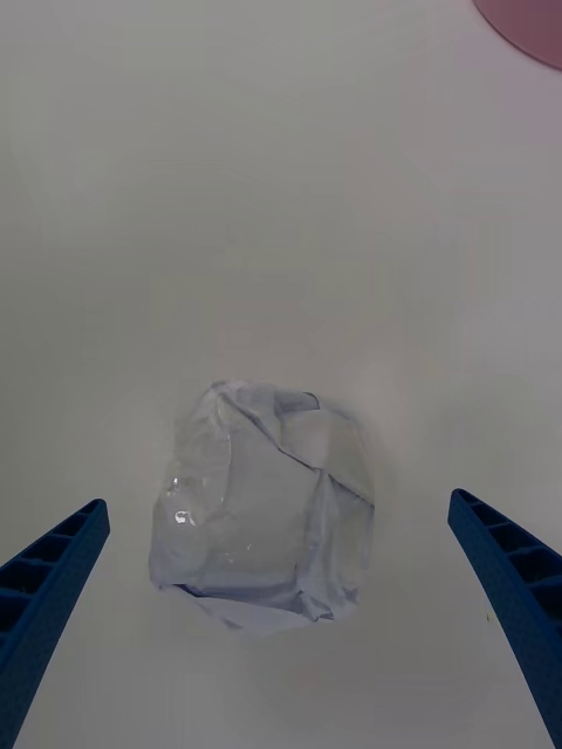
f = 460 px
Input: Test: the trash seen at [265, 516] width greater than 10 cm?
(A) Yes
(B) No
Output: (B) No
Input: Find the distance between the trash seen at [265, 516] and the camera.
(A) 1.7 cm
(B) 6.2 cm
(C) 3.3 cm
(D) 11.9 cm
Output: (D) 11.9 cm
